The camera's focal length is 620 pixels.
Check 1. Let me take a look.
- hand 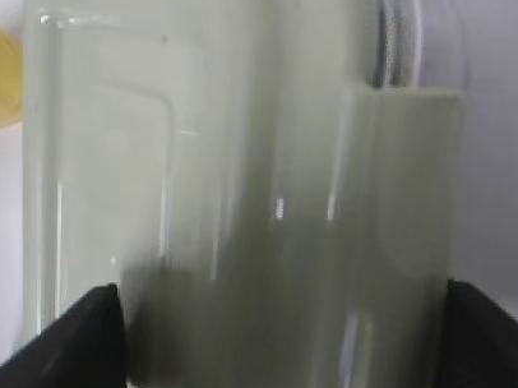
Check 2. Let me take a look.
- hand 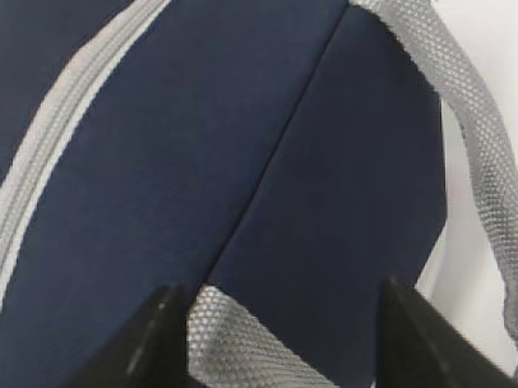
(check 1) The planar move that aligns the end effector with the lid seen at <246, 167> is 0.5 centimeters to the left and 3.6 centimeters up.
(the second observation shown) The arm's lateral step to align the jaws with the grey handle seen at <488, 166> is 7.2 centimeters to the right.
